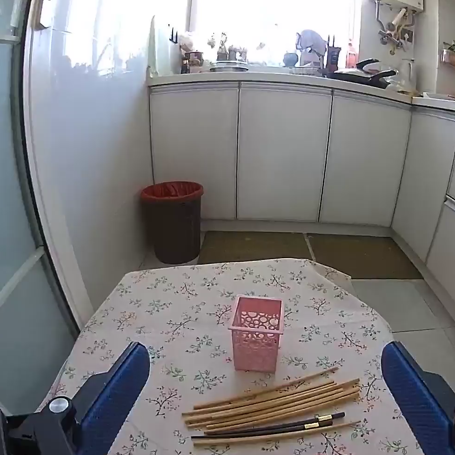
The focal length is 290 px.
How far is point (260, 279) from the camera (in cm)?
64.7
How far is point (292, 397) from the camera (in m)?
0.402
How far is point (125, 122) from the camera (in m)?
0.861
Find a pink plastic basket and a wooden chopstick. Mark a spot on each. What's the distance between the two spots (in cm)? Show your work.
Pink plastic basket: at (252, 349), depth ≈ 41.5 cm
Wooden chopstick: at (209, 441), depth ≈ 33.0 cm
Gap across the image ≈ 12.7 cm
Depth gap = 41.5 − 33.0 = 8.5 cm
Distance = √(gap across the image² + depth gap²) = √(12.7² + 8.5²) = 15.3 cm
